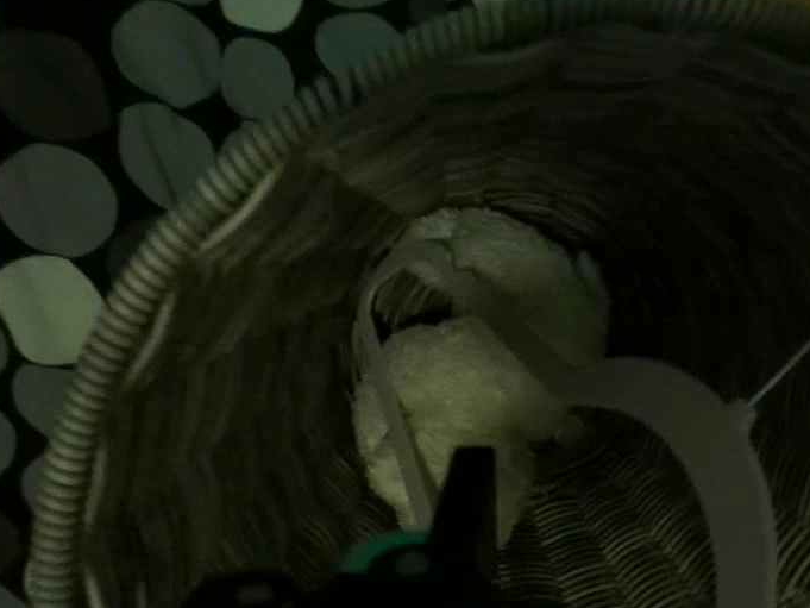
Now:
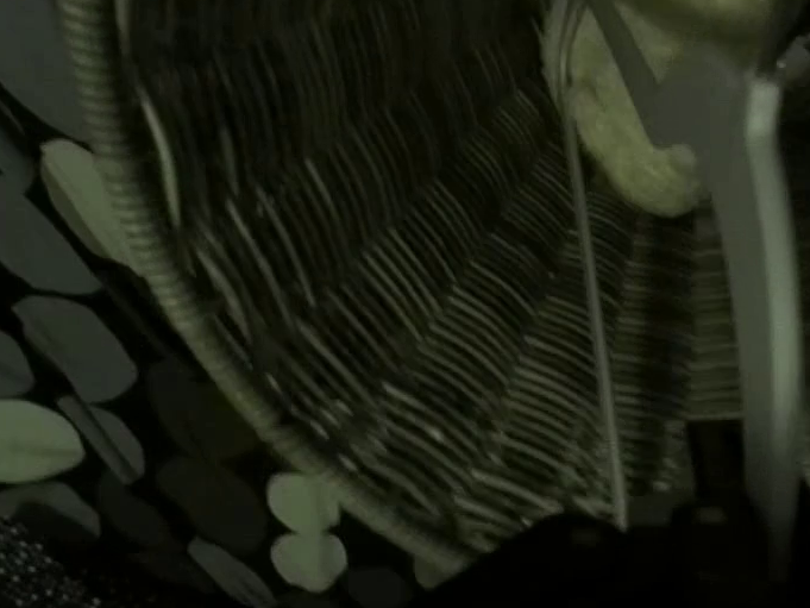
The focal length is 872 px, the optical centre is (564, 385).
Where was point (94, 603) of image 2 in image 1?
out of view
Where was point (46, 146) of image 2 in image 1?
out of view
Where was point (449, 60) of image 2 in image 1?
[288, 445]
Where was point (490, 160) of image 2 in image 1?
[322, 529]
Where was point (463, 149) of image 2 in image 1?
[301, 525]
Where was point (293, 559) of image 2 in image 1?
out of view
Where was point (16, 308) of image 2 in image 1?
out of view
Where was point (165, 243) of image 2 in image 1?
out of view
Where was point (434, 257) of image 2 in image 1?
out of view
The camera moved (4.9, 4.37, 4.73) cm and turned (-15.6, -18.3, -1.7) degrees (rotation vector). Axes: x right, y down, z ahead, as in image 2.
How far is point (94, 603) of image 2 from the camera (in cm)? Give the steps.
In image 1: out of view, so can't triangulate
Depth by eye: about 64.4 cm
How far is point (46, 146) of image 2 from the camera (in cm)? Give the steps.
In image 1: out of view, so can't triangulate
Depth by eye: about 50.3 cm
